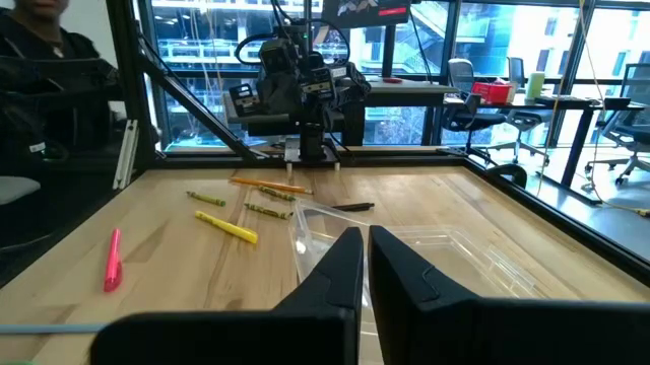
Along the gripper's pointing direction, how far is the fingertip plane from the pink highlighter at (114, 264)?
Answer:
22.9 cm
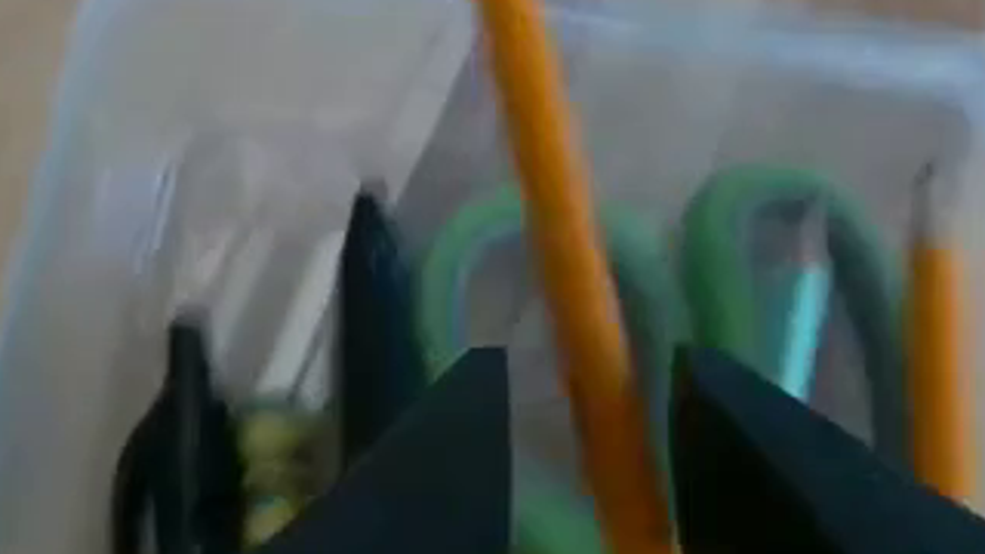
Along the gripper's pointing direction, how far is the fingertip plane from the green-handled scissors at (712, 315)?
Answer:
3.3 cm
